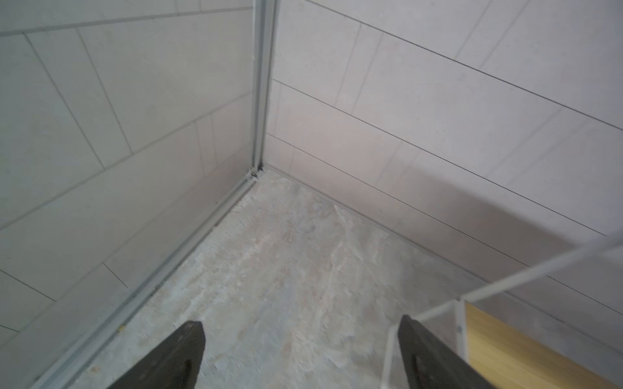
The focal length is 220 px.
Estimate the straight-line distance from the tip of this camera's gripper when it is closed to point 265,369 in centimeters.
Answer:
27.8

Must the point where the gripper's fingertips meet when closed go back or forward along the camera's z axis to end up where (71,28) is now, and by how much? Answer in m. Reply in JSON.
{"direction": "forward", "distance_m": 0.081}

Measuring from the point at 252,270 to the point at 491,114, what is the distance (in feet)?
1.573

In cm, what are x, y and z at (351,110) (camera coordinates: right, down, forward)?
(10.6, -19.0, 46.7)

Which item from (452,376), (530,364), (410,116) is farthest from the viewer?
(410,116)

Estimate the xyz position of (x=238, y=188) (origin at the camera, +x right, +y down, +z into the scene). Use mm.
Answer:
(-149, -35, 511)

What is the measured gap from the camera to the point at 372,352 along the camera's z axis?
35.2 cm

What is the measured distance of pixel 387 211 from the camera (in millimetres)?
542

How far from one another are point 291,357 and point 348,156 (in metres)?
0.404

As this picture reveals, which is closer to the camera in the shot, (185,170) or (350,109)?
(185,170)

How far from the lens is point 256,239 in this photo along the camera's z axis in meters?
0.429

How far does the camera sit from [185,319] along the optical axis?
32.5 cm

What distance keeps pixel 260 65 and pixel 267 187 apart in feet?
0.768

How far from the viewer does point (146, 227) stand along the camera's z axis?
344mm

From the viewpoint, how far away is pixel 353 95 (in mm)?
449

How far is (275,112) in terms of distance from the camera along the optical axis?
51.8cm

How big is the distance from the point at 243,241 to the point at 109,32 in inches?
12.42

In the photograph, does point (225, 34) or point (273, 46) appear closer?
point (225, 34)

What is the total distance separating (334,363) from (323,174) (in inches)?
15.30

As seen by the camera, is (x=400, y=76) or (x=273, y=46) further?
(x=273, y=46)

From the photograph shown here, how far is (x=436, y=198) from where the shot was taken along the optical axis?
0.492 meters

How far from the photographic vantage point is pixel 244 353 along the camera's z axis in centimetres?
31.5

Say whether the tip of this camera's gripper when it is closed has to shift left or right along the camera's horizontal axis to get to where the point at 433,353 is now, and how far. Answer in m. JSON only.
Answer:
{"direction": "right", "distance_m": 0.042}

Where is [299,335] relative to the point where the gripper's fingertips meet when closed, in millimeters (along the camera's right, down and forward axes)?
(-5, 143, 249)

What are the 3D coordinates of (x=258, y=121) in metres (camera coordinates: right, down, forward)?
(-0.095, -0.169, 0.471)

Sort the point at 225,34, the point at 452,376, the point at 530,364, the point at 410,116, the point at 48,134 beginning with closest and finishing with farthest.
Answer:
the point at 452,376 < the point at 48,134 < the point at 530,364 < the point at 225,34 < the point at 410,116

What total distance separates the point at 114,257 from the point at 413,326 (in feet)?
1.297
